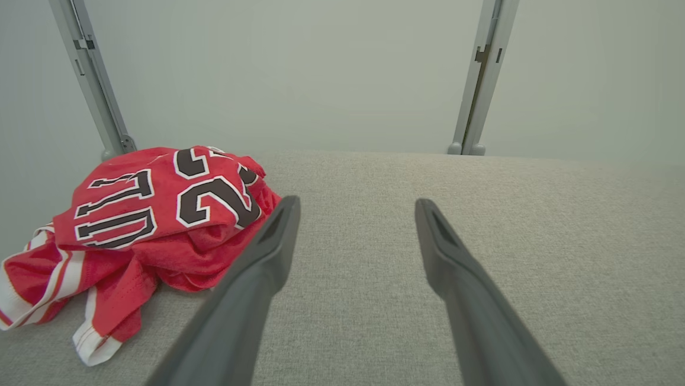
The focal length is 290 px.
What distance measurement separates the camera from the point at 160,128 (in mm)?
825

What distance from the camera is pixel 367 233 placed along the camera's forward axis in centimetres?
29.7

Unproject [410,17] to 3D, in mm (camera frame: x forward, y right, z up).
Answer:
(677, 162, 419)

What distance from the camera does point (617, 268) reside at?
0.849ft

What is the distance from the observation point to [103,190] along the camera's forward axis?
0.737 ft

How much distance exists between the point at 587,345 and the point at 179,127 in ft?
3.097

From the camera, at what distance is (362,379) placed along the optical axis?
189 millimetres

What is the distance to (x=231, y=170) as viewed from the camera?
0.238m

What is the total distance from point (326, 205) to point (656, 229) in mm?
381

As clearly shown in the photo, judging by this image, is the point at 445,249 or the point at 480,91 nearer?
the point at 445,249

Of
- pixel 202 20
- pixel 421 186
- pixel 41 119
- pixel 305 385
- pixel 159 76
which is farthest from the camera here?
pixel 159 76

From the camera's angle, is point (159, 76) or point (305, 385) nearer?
point (305, 385)

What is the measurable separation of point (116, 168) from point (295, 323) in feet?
0.667

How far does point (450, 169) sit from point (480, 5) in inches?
19.66

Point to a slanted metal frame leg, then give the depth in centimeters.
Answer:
(90, 76), 67.2 centimeters

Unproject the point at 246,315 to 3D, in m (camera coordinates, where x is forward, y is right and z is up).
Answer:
(0.067, -0.022, -0.028)

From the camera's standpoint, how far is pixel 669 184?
0.405 m

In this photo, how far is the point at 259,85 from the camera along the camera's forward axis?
0.762m
